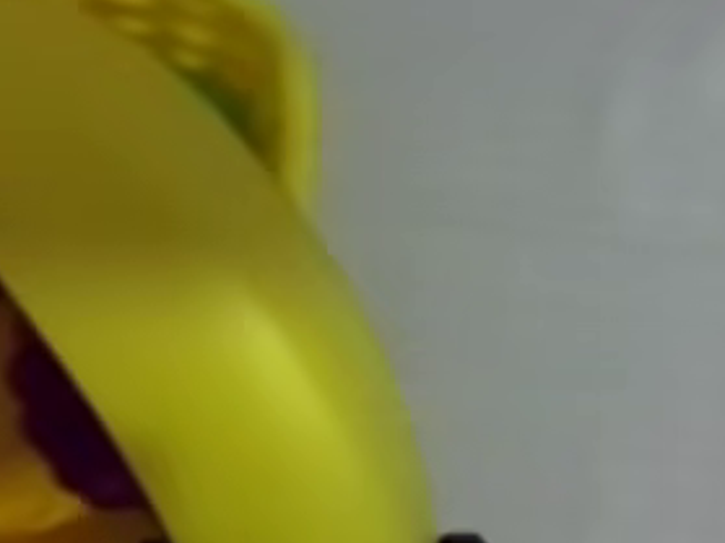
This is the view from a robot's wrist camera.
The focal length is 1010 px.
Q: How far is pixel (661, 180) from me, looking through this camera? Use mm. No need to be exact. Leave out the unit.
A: 417
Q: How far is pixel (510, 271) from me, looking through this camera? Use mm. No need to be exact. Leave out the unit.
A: 410
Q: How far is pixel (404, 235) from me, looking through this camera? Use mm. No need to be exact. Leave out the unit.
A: 409
